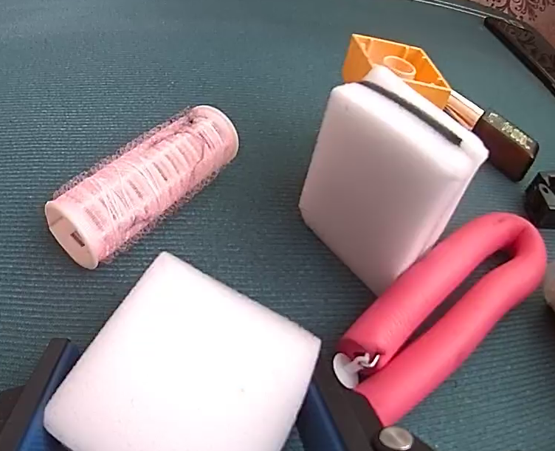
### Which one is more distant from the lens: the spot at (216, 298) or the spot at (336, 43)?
The spot at (336, 43).

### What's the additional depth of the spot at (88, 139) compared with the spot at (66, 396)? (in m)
Around 0.089 meters.

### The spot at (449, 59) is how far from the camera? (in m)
Around 0.318 meters.

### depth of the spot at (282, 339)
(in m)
Around 0.106 meters.

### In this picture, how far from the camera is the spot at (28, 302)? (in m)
Around 0.121 meters.

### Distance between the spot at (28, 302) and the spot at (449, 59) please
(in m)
Around 0.326 meters.

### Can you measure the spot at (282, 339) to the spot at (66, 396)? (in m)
Around 0.052 meters.

